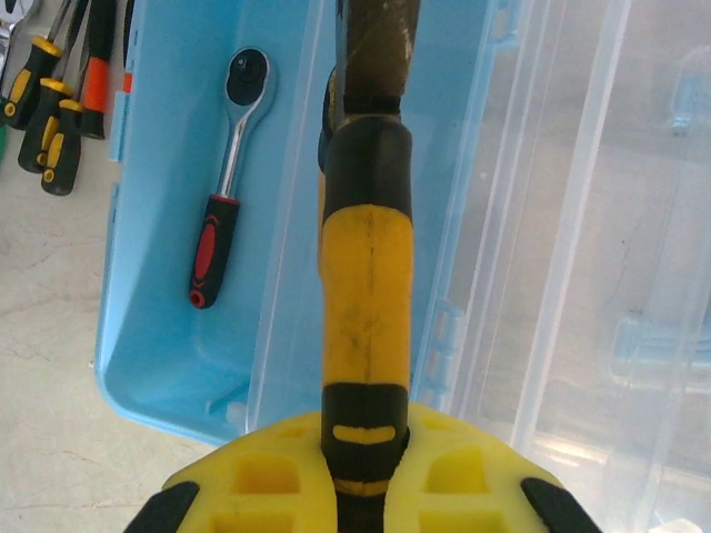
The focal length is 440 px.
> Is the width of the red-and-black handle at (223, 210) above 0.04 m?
nope
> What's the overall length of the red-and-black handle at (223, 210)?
0.065 m
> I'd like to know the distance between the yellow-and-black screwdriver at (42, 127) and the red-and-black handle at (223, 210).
0.143 m
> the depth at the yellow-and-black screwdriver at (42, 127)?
0.278 m
